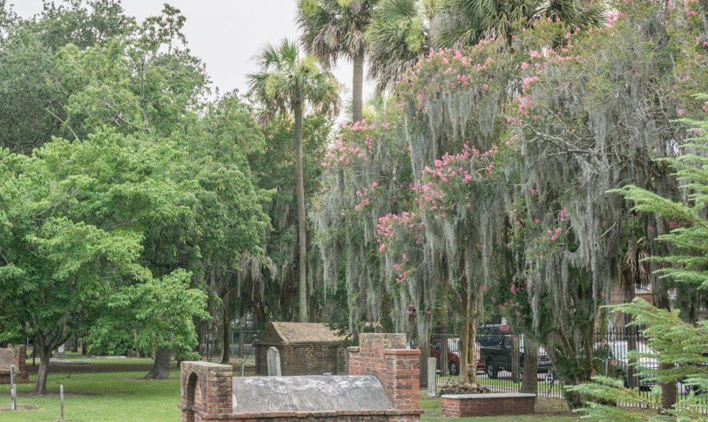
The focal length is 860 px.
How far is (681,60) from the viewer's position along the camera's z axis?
1290 cm

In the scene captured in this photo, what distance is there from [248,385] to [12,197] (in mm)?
12860

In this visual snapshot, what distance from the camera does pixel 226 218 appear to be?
2912 cm

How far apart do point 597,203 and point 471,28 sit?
7.22 metres

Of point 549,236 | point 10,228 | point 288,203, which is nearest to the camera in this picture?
point 549,236

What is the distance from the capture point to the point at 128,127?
28885 millimetres

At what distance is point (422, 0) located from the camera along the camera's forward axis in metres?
23.9

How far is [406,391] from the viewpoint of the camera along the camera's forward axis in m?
13.8

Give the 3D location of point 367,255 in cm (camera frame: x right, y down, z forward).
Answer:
(38, 122, 2325)

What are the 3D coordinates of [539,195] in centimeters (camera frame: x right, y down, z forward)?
(339, -28, 1566)

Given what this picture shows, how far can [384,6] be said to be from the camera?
24.8 m

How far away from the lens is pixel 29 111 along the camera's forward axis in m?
30.4

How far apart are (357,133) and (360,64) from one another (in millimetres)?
6766

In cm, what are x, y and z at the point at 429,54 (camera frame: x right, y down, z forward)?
(192, -396, 2181)

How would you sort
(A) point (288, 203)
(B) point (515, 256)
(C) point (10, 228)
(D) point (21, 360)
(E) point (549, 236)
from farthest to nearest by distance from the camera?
(A) point (288, 203) > (D) point (21, 360) > (C) point (10, 228) > (B) point (515, 256) > (E) point (549, 236)

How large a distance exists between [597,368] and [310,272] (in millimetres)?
19095

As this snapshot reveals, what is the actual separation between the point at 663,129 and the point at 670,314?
27.5 ft

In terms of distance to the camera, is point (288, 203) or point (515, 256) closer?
point (515, 256)

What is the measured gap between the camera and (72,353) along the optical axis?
59.1m

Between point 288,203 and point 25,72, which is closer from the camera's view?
point 25,72

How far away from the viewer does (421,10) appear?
24.1 meters

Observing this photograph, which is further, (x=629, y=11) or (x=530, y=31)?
(x=530, y=31)

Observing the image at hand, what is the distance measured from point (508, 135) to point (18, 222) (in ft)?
45.6
